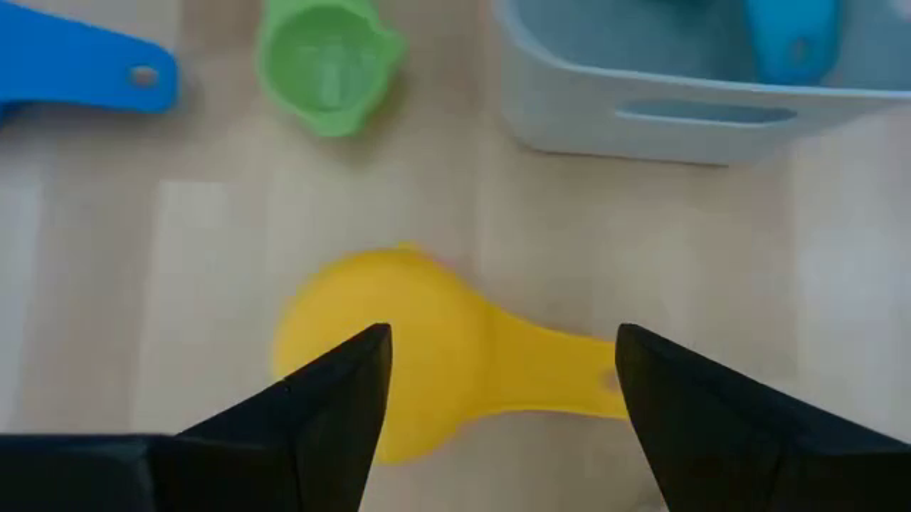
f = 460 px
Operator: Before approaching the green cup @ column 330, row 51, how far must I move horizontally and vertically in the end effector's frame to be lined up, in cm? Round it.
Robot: left by 7 centimeters / up by 7 centimeters
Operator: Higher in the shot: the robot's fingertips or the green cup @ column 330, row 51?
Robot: the green cup @ column 330, row 51
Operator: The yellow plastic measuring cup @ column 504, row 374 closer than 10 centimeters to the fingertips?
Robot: yes
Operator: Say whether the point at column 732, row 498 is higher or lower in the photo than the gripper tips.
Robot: lower
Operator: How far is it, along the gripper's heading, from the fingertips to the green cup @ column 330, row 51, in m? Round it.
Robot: about 0.12 meters
